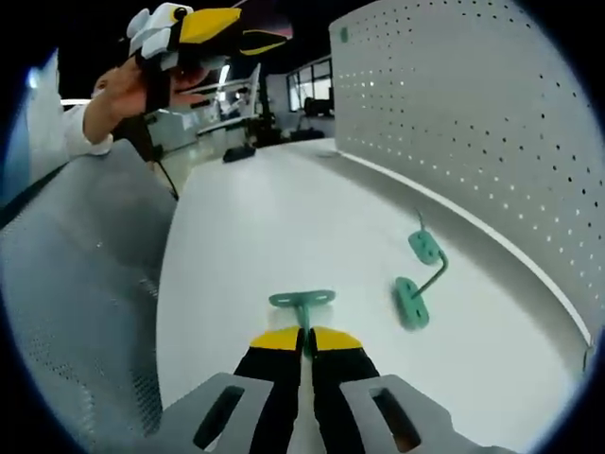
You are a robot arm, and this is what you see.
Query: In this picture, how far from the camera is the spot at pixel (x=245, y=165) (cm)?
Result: Around 46.1 centimeters.
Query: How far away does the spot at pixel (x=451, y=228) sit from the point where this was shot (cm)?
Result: Depth: 20.3 centimeters.
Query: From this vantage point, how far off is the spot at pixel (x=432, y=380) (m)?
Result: It's 0.079 meters away.
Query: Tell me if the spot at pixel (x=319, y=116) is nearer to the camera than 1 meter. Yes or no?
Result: No
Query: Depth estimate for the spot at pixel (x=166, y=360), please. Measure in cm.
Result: Its depth is about 9.6 centimeters.
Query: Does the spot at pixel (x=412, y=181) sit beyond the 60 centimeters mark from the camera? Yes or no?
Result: No
